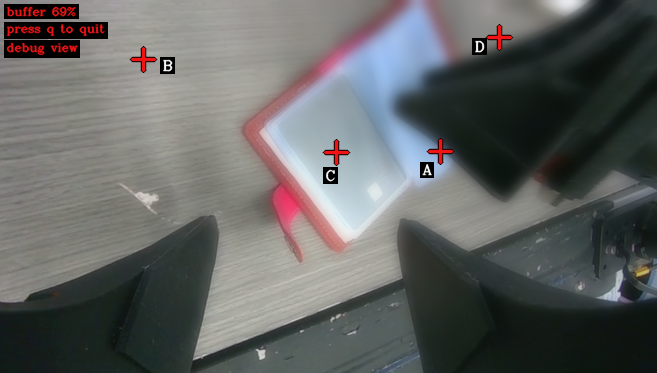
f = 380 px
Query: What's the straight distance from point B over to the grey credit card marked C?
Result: 4.6 inches.
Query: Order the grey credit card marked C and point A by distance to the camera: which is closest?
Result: The grey credit card marked C.
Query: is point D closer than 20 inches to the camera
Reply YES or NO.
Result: YES.
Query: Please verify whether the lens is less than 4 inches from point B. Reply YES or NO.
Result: NO.
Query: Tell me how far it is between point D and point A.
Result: 4.3 inches.
